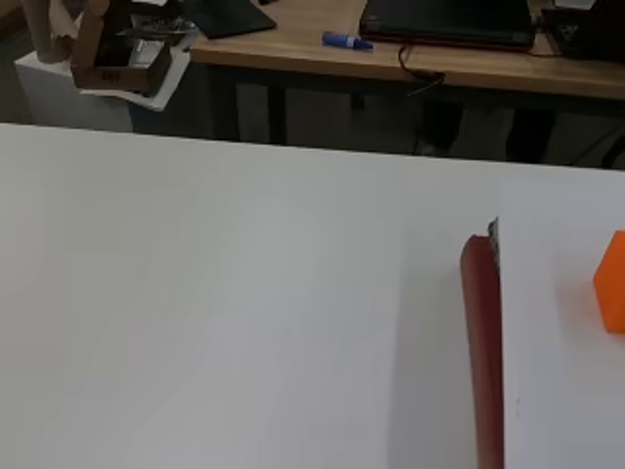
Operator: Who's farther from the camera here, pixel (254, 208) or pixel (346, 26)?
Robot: Pixel (346, 26)
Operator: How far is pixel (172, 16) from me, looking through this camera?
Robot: 1.679 m
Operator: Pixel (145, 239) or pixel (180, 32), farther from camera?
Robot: Pixel (180, 32)
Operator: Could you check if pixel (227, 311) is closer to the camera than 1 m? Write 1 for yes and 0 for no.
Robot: 1
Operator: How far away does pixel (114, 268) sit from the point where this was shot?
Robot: 0.597 m
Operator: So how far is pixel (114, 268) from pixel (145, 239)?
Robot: 0.049 m
